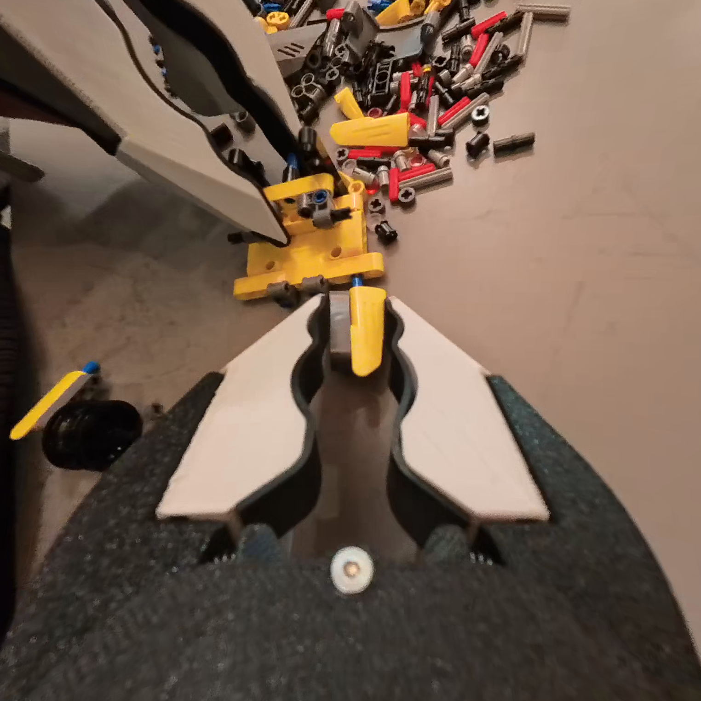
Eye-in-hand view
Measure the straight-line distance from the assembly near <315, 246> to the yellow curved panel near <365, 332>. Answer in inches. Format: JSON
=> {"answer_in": 1.9}
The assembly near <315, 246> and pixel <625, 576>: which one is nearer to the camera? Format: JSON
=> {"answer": "pixel <625, 576>"}
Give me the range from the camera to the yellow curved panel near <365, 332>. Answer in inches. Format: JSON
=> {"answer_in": 5.6}
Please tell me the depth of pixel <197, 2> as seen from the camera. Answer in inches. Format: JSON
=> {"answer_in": 4.8}
